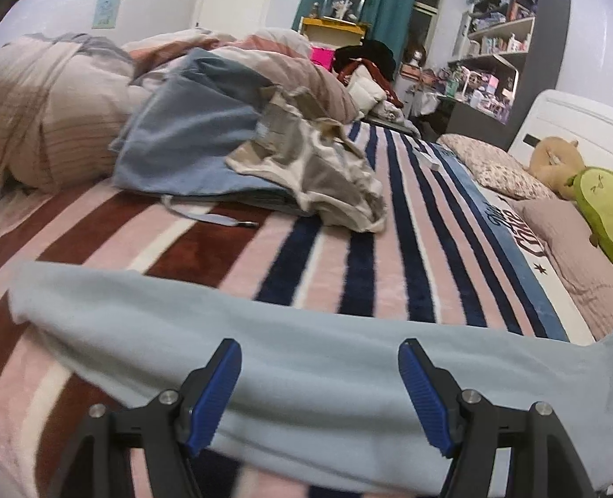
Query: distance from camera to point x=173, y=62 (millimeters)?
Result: About 442 mm from the camera.
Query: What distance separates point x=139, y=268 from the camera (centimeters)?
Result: Roughly 22.4 cm.
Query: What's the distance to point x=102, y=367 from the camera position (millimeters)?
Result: 130 mm.
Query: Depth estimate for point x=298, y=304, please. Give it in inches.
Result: That's 9.1 in.
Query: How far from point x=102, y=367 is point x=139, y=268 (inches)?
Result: 4.5 in
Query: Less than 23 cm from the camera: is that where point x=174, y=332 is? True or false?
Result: true
